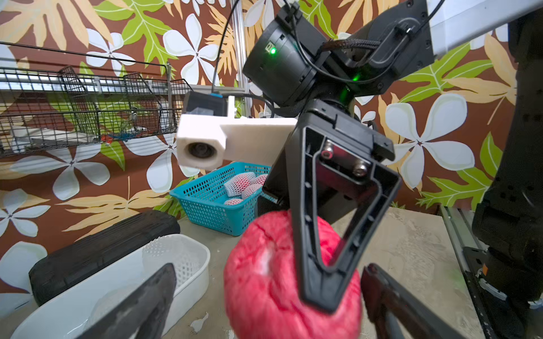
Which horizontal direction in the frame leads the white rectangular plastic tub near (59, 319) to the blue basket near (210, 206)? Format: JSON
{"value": "right"}
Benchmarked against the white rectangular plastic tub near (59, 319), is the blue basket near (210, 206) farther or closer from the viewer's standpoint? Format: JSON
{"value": "farther"}
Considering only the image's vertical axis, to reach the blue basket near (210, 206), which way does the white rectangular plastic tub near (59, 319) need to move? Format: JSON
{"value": "up"}
